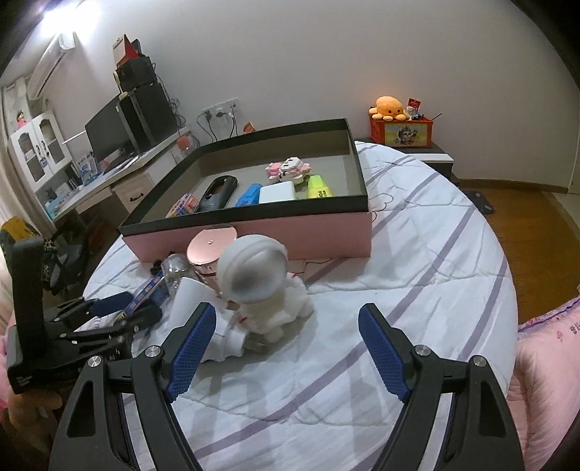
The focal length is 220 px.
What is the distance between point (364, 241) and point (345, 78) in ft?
4.03

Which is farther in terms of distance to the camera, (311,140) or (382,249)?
(311,140)

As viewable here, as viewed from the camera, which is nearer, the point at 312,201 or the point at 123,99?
the point at 312,201

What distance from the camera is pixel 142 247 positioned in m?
0.23

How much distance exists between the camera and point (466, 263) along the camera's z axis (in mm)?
141

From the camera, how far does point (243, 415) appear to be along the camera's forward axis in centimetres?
10.9

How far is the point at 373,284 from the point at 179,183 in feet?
1.08

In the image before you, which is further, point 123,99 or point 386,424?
point 123,99

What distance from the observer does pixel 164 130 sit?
1.01 meters

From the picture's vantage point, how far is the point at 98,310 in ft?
0.53

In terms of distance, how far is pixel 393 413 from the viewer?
0.09m

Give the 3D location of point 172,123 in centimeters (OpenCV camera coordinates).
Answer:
(-68.3, -75.3, 107.0)

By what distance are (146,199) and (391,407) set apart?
34.7 cm

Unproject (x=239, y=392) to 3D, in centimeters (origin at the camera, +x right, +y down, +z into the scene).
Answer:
(-3.0, 9.4, 12.1)

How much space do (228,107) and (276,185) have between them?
1.19 meters

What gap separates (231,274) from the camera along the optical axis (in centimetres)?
12.1

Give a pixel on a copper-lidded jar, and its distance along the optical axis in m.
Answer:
[210,246], 0.160 m

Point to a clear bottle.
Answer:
(174,268)

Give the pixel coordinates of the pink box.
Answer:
(326, 232)

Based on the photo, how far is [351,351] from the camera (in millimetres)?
126
